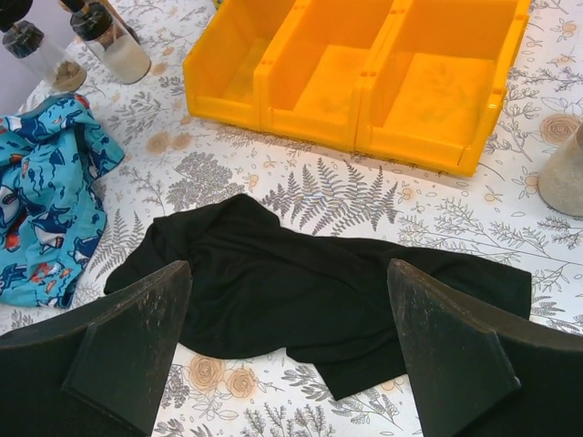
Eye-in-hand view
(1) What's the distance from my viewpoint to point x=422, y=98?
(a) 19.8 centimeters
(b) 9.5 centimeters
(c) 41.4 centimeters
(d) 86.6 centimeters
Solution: (c) 41.4 centimeters
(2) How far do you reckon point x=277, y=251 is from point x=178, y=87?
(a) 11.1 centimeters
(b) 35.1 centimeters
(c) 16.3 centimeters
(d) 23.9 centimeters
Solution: (b) 35.1 centimeters
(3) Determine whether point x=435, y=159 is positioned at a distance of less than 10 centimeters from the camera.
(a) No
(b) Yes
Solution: (a) No
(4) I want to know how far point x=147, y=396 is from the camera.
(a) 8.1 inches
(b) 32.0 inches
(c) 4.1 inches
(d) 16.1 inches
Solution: (c) 4.1 inches
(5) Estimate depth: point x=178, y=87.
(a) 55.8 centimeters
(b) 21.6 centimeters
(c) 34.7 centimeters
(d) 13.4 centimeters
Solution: (a) 55.8 centimeters
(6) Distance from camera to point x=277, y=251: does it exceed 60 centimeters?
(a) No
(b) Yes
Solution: (a) No
